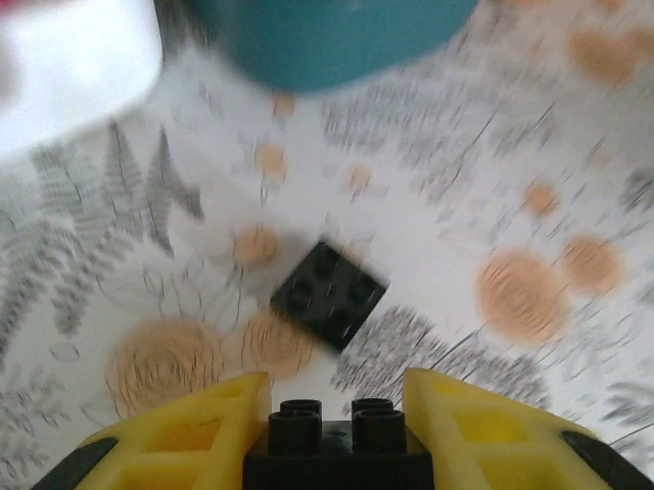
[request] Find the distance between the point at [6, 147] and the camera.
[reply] ~155 mm
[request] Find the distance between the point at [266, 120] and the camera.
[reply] ~190 mm
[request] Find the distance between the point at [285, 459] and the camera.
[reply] ~68 mm
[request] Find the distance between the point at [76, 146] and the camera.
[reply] ~172 mm
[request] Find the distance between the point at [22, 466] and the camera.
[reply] ~127 mm
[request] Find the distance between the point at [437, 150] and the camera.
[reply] ~197 mm
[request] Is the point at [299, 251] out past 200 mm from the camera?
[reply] no
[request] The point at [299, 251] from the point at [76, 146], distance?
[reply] ~108 mm
